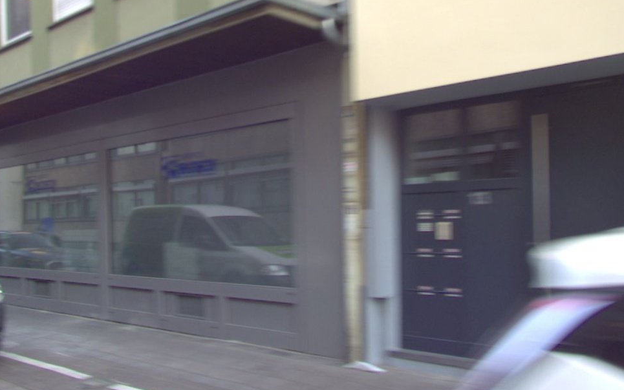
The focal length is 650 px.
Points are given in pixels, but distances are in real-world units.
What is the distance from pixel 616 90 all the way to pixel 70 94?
6.29 metres

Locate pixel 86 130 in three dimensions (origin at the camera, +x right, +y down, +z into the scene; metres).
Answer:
(-3.26, -0.90, 9.06)

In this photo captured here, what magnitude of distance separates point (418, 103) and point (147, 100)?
12.7 feet

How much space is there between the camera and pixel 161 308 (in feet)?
26.1

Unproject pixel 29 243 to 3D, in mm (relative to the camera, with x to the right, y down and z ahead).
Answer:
(-4696, 775, 10289)

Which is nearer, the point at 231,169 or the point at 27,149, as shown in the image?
the point at 231,169

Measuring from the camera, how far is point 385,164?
582cm

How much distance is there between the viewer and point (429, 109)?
19.2ft

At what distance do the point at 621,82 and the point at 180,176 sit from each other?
4.84 m

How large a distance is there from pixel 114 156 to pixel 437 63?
205 inches

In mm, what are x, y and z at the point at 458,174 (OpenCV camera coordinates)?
(1252, -163, 5737)

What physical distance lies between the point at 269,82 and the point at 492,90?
2.36m

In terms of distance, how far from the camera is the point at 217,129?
7353mm

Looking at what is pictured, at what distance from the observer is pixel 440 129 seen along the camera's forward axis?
255 inches

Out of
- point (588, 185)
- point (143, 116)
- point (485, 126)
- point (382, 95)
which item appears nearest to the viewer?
point (588, 185)

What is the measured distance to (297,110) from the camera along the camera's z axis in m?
6.57

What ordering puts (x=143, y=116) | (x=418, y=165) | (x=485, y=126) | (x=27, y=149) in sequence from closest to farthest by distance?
(x=418, y=165)
(x=485, y=126)
(x=143, y=116)
(x=27, y=149)

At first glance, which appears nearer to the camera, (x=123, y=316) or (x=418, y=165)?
(x=418, y=165)

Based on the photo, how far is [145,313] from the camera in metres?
8.11

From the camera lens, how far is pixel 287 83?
6646mm

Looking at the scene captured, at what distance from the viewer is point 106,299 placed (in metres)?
8.68

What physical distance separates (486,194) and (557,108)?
85 cm

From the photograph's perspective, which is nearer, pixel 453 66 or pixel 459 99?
pixel 453 66
